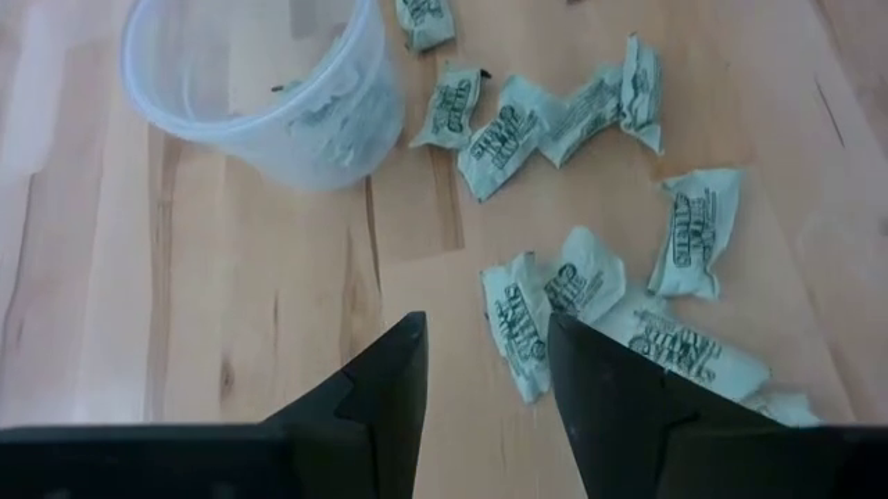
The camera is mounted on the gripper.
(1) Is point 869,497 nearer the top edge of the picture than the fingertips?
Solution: no
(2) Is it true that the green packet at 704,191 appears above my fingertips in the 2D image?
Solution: yes
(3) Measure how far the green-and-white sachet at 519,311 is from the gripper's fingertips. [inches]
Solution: roughly 3.0 inches
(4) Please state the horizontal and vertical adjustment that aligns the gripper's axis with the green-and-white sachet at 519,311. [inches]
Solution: right: 0.7 inches / down: 1.1 inches
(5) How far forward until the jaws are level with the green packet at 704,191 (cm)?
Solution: roughly 9.0 centimetres
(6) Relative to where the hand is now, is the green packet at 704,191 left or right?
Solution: right
